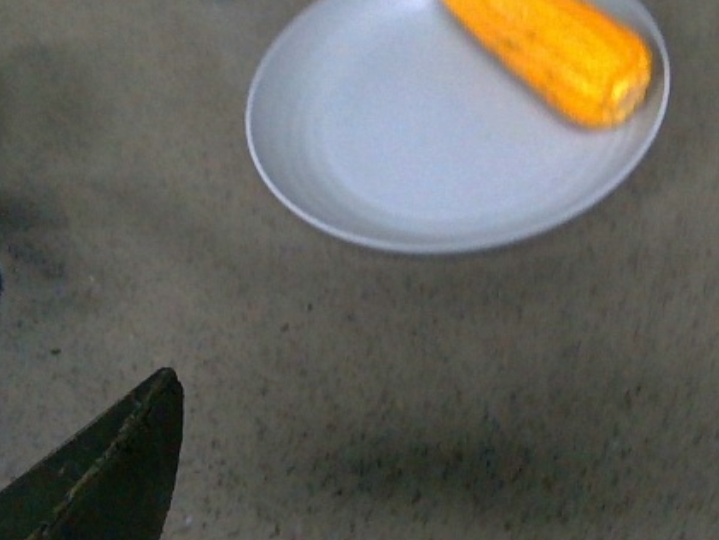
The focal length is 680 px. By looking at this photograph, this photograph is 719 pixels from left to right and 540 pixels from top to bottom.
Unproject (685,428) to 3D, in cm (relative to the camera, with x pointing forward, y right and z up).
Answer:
(25.7, 12.6, -6.1)

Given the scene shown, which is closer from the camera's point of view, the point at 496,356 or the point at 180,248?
the point at 496,356

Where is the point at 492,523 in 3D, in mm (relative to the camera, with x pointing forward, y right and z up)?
(257, 50, -95)

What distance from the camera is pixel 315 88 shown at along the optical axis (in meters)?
0.39

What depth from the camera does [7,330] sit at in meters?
0.36

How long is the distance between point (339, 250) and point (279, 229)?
0.04 m

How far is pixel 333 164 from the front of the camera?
1.170 feet

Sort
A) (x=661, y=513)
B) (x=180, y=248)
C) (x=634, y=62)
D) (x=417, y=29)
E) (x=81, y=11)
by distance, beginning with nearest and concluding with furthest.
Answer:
(x=661, y=513)
(x=634, y=62)
(x=180, y=248)
(x=417, y=29)
(x=81, y=11)

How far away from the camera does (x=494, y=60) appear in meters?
0.37

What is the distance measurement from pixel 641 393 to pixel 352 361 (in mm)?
121

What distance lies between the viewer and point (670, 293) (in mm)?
285

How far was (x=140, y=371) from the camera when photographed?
32.8cm

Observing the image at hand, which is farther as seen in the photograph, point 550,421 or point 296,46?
point 296,46

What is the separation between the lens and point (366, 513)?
270 millimetres

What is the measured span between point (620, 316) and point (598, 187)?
2.25 inches

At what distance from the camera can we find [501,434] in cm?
27.2

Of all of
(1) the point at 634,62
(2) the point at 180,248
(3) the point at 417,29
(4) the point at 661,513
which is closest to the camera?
(4) the point at 661,513

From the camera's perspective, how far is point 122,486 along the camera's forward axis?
84mm

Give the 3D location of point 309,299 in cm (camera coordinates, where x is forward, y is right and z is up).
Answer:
(32.5, -2.3, -1.4)

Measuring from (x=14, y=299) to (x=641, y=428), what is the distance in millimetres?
313

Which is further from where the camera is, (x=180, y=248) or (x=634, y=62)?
(x=180, y=248)

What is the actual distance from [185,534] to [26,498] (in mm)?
225

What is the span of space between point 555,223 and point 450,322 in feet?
0.21
